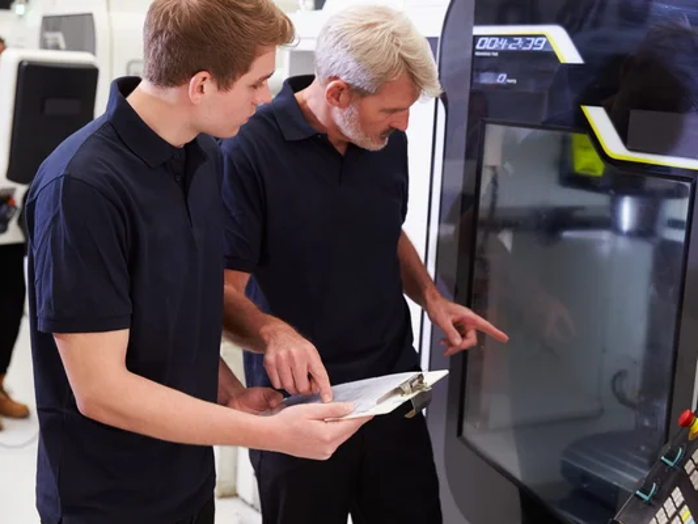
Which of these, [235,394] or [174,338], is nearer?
[174,338]

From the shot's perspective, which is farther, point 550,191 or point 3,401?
point 3,401

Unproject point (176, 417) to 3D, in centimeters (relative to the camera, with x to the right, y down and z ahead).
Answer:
(-24, 22, 135)

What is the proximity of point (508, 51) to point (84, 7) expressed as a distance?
11.4ft

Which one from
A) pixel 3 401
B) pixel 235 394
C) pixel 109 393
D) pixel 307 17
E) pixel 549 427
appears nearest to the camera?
pixel 109 393

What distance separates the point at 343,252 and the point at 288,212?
0.13 meters

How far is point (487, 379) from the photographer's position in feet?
7.18

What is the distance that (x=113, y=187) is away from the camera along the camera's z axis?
4.38 ft

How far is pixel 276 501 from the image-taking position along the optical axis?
195cm

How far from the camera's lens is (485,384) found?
2.19 m

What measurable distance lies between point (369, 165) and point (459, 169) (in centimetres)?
29

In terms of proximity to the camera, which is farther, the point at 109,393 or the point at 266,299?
the point at 266,299

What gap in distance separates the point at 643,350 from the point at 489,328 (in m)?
0.36

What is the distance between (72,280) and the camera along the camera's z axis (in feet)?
4.26

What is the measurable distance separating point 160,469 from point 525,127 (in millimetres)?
975

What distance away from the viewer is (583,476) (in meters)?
1.93

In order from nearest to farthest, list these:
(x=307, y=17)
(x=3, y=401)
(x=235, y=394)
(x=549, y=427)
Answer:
(x=235, y=394), (x=549, y=427), (x=307, y=17), (x=3, y=401)

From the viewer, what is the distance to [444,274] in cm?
221

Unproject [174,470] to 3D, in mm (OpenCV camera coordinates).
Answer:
(-275, 329, 1509)

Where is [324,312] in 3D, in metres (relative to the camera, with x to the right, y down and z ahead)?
(-0.05, 0.10, 1.89)

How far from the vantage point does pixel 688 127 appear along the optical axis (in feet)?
5.05

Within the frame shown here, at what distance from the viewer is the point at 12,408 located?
4253 mm

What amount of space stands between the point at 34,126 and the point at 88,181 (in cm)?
253
